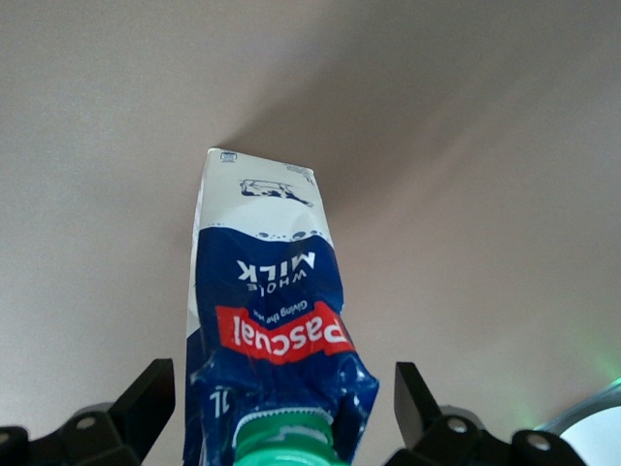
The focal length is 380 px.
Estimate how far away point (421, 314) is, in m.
0.370
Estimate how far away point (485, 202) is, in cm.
31.0
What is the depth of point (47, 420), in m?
0.374
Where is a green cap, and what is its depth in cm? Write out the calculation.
Pixel: (283, 439)
Edge pixels: (236, 439), (332, 439)
Size in the image = 332 - 236 = 96 px
Physical size ≈ 2.9 cm
Depth = focal length * physical size / size in the image = 380 * 2.9 / 96 = 11.5 cm
